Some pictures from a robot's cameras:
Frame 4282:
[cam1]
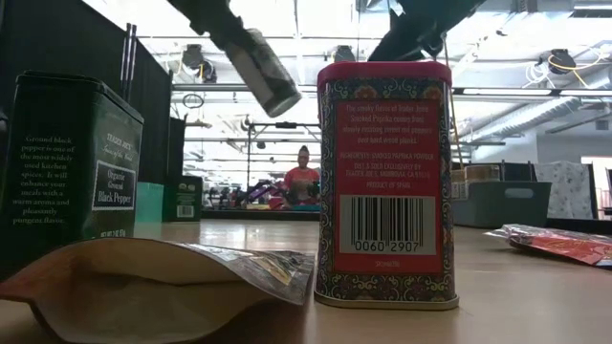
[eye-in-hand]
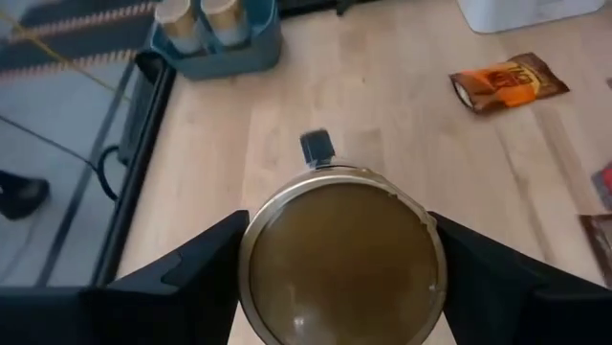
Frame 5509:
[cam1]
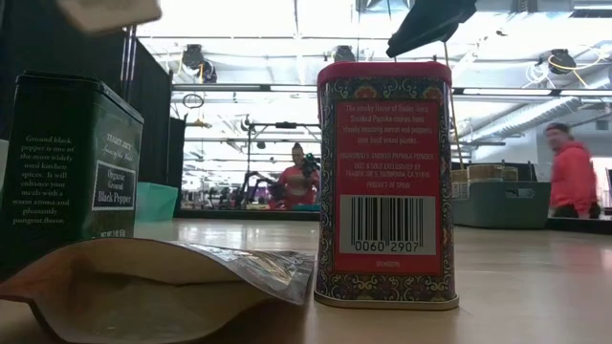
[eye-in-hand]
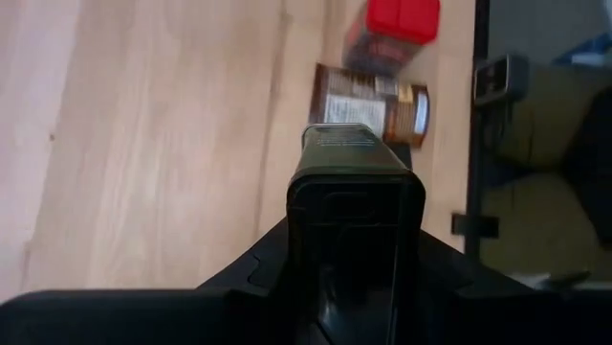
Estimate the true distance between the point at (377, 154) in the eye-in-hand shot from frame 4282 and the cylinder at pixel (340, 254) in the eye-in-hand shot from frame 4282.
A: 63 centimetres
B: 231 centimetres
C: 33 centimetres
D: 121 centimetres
C
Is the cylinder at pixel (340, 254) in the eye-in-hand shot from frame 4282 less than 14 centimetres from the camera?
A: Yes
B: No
A
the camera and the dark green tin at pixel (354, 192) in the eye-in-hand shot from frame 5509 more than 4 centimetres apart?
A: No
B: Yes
B
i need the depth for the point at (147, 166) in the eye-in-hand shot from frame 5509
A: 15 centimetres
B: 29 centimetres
B
